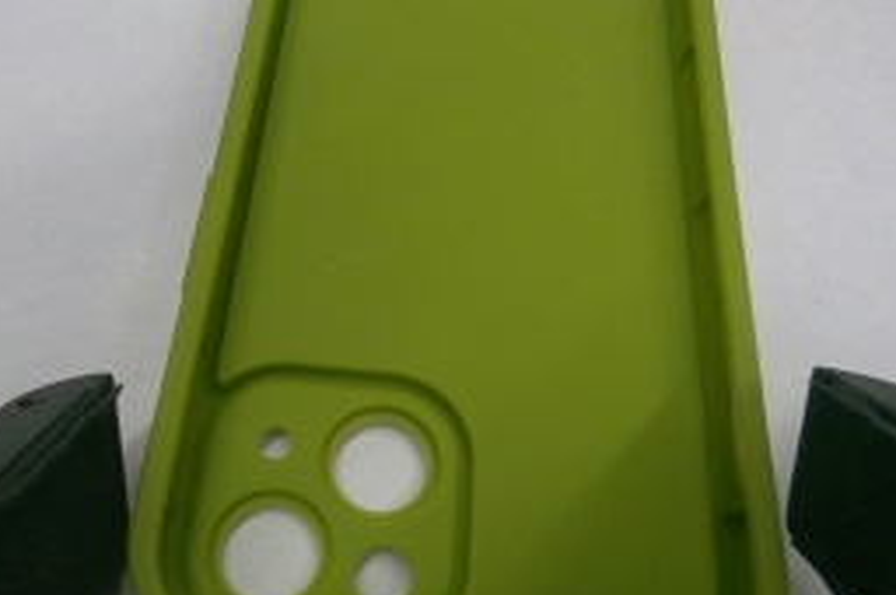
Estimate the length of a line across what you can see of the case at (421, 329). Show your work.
Real size ≈ 7.9 cm
Endpoints: (176, 329), (750, 329)
Size in the image = 750 − 176 = 574 px
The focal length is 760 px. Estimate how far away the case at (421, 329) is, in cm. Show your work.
Distance = focal length × real size / size in the image = 760 × 7.9 / 574 = 10.5 cm
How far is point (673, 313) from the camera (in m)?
0.113
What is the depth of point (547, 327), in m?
0.112
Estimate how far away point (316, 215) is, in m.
0.118
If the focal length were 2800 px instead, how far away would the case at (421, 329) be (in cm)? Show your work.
Distance = focal length × real size / size in the image = 2800 × 7.9 / 574 = 38.5 cm
